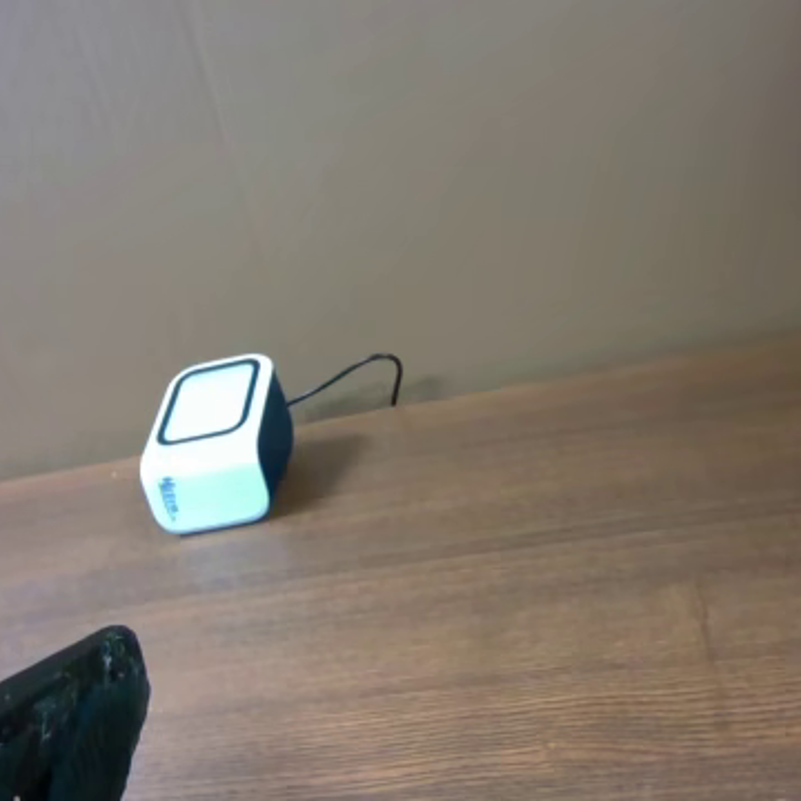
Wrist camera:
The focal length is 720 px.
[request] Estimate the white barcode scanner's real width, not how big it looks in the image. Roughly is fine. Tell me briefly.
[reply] Just about 4in.
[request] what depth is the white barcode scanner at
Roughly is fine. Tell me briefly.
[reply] It's about 20in away.
